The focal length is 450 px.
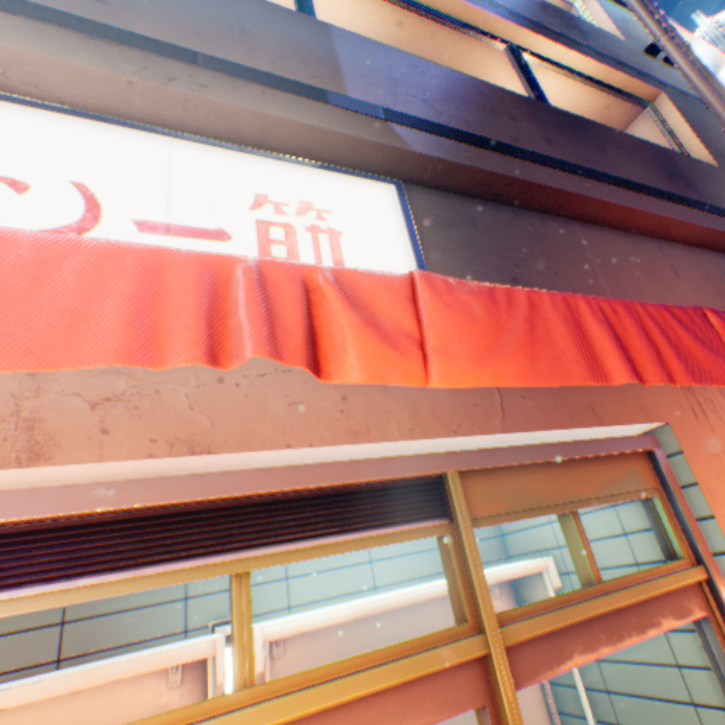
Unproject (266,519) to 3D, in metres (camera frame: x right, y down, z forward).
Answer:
(-0.38, 0.63, 1.84)

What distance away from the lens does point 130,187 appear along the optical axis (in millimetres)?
2409

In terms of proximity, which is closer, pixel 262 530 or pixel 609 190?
pixel 262 530

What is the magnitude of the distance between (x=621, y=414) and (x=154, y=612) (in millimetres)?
3243

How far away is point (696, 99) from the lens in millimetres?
7002

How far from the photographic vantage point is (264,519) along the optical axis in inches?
72.3

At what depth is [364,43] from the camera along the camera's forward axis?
362cm

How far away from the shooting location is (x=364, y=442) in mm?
1951

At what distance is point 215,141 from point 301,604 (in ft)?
10.6

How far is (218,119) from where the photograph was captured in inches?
108

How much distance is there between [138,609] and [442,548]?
214 centimetres

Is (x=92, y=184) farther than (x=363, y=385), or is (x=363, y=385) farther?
(x=92, y=184)

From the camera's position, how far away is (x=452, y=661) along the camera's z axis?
5.93 ft

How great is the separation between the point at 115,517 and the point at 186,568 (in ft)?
1.01

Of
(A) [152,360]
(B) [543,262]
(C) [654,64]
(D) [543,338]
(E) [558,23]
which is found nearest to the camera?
(A) [152,360]

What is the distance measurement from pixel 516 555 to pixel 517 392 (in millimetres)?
2331

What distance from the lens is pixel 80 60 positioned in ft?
7.83

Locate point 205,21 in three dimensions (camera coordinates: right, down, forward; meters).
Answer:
(-1.03, -2.26, 2.95)

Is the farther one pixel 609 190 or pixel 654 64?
pixel 654 64

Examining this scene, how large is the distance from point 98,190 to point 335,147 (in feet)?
4.82

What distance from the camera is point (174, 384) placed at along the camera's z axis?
178cm

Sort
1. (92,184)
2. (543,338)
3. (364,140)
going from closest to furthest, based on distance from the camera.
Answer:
(543,338)
(92,184)
(364,140)

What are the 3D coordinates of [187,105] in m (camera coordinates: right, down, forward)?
(-1.01, -1.51, 2.63)
